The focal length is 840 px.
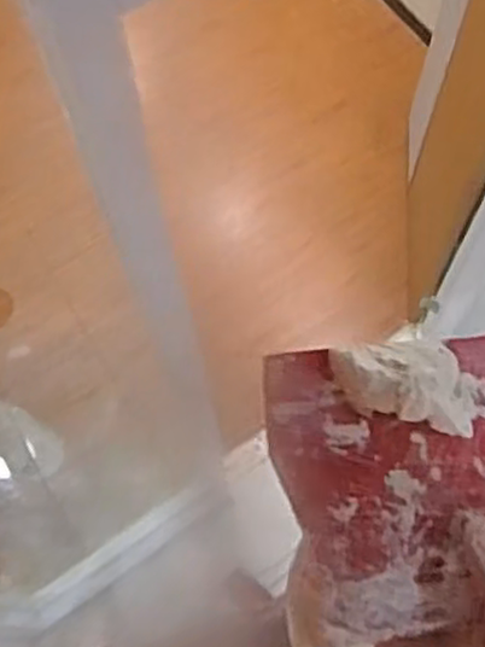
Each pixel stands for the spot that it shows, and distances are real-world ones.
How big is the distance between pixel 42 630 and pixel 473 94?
1.780 m

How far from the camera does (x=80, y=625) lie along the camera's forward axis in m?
2.285

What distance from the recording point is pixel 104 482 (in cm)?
243.8

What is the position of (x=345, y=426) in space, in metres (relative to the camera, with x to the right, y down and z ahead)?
(0.048, 0.045, 0.389)

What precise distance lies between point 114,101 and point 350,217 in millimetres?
2175

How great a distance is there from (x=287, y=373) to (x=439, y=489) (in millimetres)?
89

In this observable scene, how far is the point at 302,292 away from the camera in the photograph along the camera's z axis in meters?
2.814

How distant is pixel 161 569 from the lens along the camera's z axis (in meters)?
2.194

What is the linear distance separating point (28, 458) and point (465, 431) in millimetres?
2204

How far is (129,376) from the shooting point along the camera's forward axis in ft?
7.848

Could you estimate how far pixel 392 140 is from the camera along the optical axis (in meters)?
2.724

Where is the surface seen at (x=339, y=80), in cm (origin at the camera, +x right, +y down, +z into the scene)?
(33.6, -84.5, 279.3)

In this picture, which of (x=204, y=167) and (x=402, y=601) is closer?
(x=402, y=601)

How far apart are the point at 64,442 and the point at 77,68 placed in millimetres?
1898

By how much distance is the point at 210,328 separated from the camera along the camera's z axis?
2.890 meters

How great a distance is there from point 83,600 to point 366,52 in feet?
6.137

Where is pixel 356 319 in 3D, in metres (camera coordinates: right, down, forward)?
(0.372, -0.022, 2.707)

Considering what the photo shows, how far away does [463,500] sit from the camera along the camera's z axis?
39.5 centimetres

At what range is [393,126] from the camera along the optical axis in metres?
2.720
